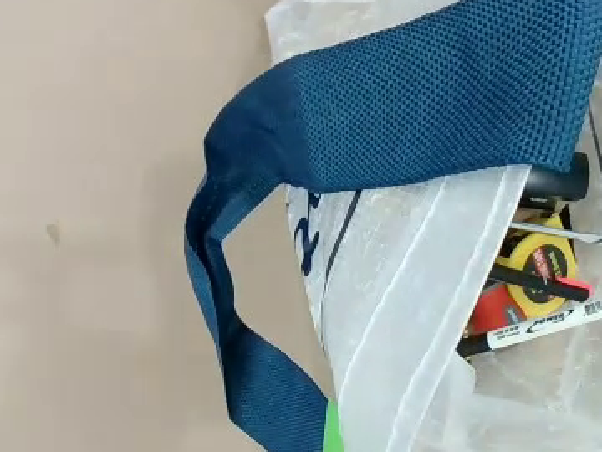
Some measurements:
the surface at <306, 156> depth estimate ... 11.9 centimeters
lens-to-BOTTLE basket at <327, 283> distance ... BOTTLE basket not visible
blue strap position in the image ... <408, 94>
